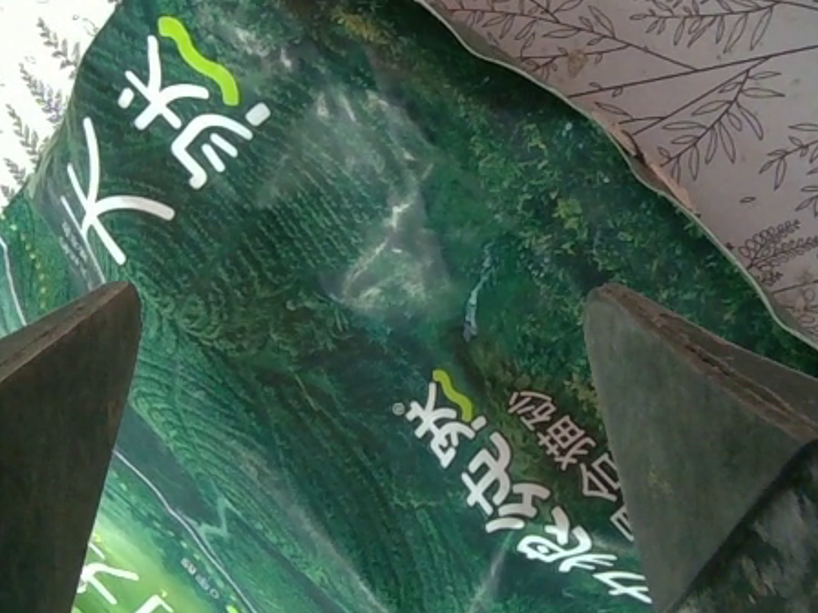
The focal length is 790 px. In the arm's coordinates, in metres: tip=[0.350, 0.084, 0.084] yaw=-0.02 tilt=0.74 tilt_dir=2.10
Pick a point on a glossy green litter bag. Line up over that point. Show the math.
Glossy green litter bag: at (360, 210)
Spot straight below the gripper: (431, 245)
Error right in the image ≈ -0.015 m
Error up in the image ≈ 0.008 m
Image right, in the arm's axes = (cos(yaw), sin(yaw)) = (cos(-0.02), sin(-0.02)) = (1.000, -0.020)
Image up, in the arm's axes = (-sin(yaw), cos(yaw)) = (0.020, 1.000)
Move = error right × image right + error up × image up = -0.015 × (1.000, -0.020) + 0.008 × (0.020, 1.000) = (-0.015, 0.008) m
Goal = tip + move = (0.350, 0.084) + (-0.015, 0.008) = (0.335, 0.092) m
Length of the move = √((-0.015)² + 0.008²) = 0.017 m
Lined up before the move (within 0.02 m)? 0.017 < 0.02, so yes
